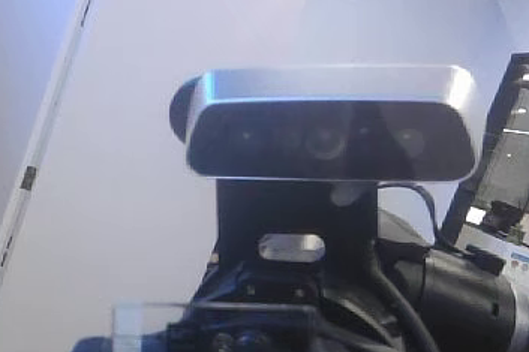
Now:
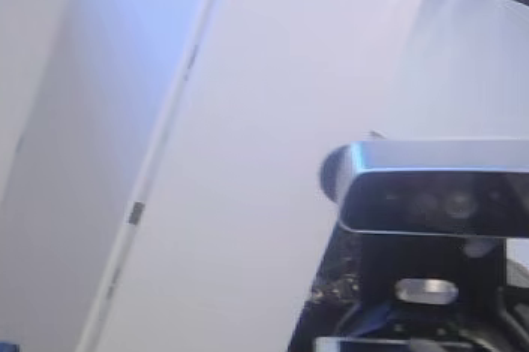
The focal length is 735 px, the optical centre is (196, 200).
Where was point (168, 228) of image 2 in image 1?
[64, 193]
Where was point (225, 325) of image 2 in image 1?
[126, 292]
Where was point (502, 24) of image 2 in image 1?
out of view
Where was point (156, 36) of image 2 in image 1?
out of view
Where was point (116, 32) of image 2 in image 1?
out of view
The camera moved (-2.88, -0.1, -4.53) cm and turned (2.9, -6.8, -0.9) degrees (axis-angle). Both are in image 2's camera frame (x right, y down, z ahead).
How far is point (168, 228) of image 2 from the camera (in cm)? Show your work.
Match in image 1: (64, 193)
Lens distortion: small
Corrected for the turn = (64, 193) rotated by (-2.9, 6.8, 0.9) degrees = (152, 229)
Disparity in x = 152 - 168 = -16 px
Pixels from centre = 152 - 196 = -44 px
Depth = (focal length · move right - pixels from centre · move ahead) / disparity = (735 · (-2.88) - (-44) · (-4.53)) / (-16) = (-2116.8 - 199.32) / (-16) = -2316.12 / (-16) = 144.8 cm
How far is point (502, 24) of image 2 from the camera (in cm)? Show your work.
Match in image 1: out of view, so can't triangulate
Estimated depth ≈ 413.5 cm
